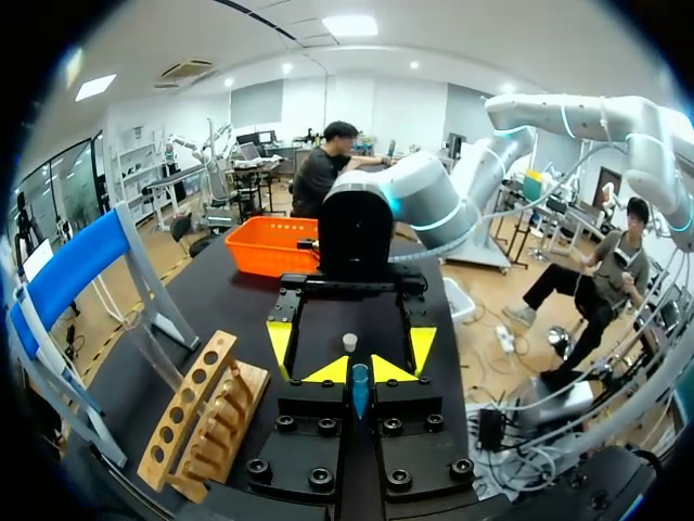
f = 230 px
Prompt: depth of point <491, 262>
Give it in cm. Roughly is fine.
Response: 195 cm

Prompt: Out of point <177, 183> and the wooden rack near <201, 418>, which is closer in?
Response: the wooden rack near <201, 418>

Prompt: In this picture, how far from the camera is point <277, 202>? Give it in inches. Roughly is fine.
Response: 128 in

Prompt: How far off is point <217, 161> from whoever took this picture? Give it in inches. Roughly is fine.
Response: 87 in

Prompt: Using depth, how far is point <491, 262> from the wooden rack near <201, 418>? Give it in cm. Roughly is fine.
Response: 231 cm

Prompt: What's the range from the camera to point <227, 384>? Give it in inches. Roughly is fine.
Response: 11 in

